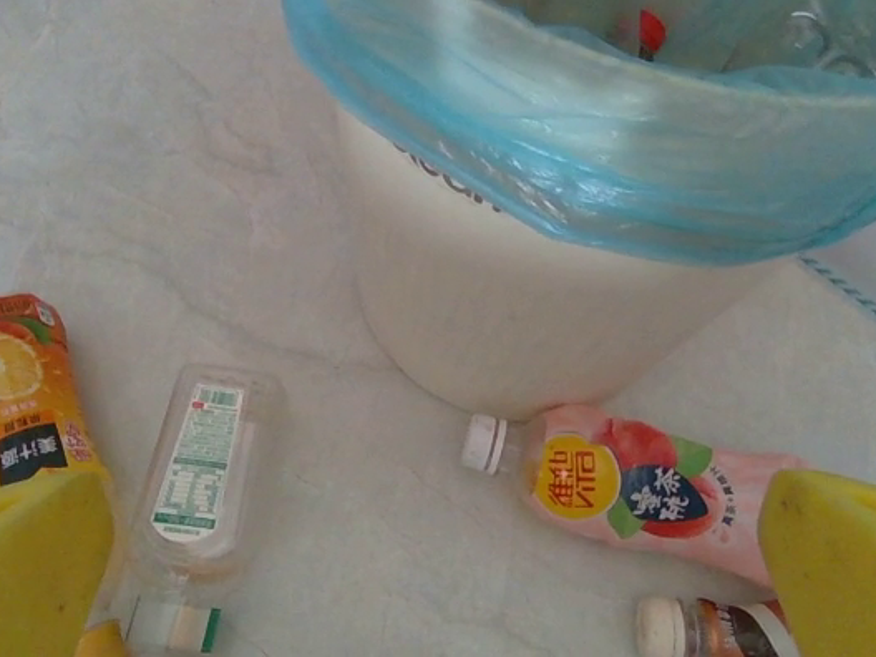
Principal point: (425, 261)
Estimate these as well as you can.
Estimate the position of the pink bottle with respect to the gripper's fingertips: three numbers x, y, z in millimeters, camera axes x right, y down, z forward. (98, 78, 240)
